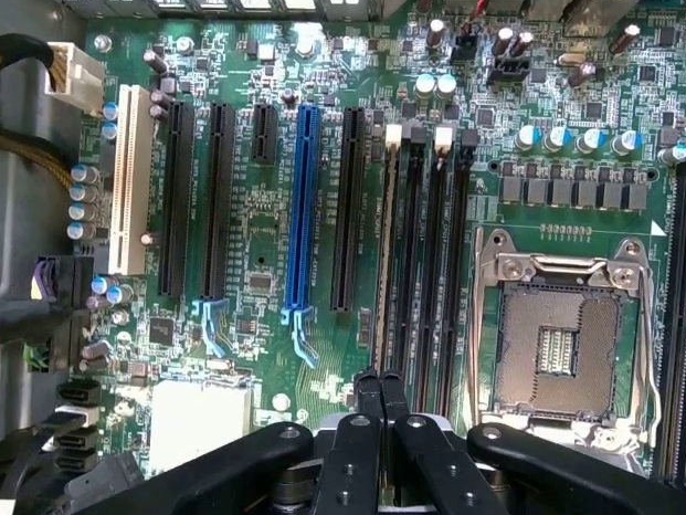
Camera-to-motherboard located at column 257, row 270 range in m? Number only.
0.20
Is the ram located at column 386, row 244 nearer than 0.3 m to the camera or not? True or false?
true
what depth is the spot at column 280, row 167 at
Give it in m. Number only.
0.20
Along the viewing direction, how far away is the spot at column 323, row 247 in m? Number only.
0.20
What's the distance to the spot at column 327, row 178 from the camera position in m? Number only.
0.20
